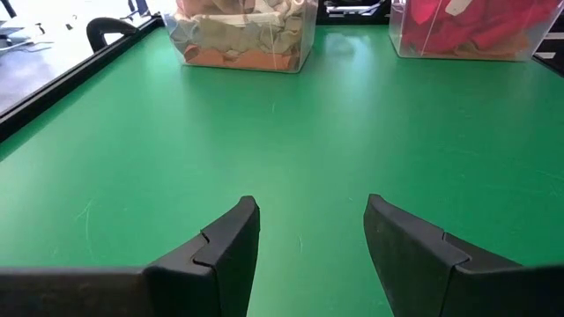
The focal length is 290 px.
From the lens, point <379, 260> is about 3.6 in away.
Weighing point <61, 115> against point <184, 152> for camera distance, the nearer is point <184, 152>.
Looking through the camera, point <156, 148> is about 13.7 in away.
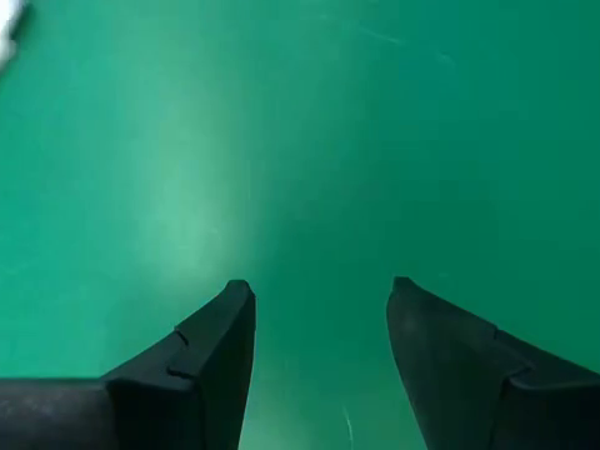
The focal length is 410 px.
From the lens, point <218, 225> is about 5.6 in away.
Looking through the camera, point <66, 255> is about 5.5 in away.
